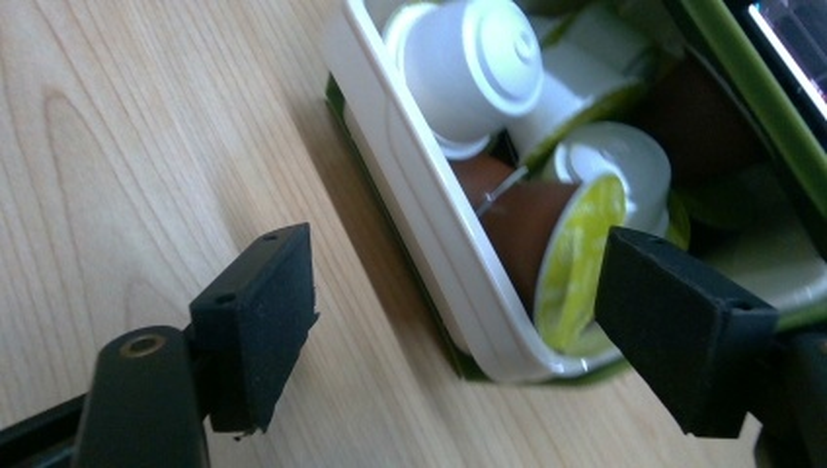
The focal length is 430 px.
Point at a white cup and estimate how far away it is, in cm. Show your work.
Location: (607, 147)
Opposite edges: (565, 139), (666, 197)
Span in the image = √((666 − 565)² + (197 − 139)²) = 116 px
Real span ≈ 3.9 cm
Distance from the camera = focal length × real span ÷ span in the image = 430 × 3.9 ÷ 116 = 14.5 cm
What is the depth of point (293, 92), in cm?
18.1
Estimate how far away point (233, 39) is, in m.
0.171
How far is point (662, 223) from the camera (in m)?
0.145
